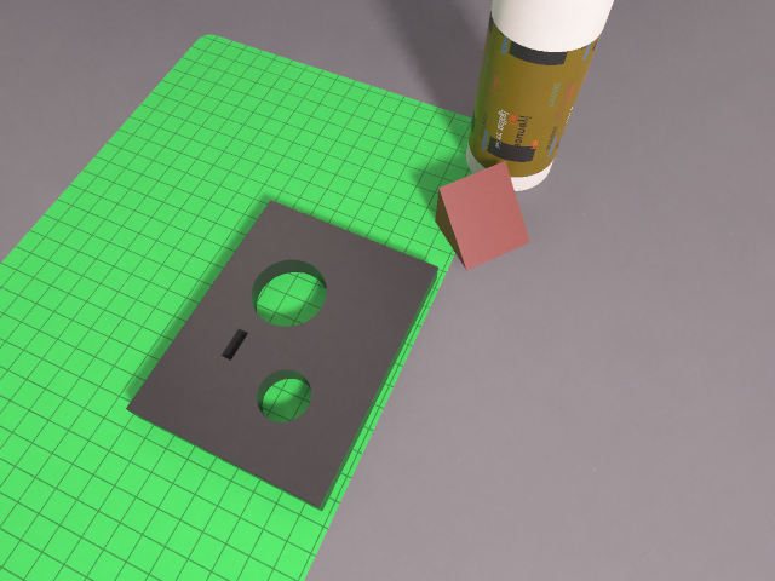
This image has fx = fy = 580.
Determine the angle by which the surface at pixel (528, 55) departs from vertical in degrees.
0°.
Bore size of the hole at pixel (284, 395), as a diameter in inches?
1.2 inches.
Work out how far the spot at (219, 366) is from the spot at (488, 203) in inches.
7.5 inches.
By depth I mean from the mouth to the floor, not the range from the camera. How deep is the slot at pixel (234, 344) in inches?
0.4 inches.
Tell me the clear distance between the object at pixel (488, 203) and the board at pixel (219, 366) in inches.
0.8 inches.
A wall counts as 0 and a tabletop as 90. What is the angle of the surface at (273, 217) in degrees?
90°.
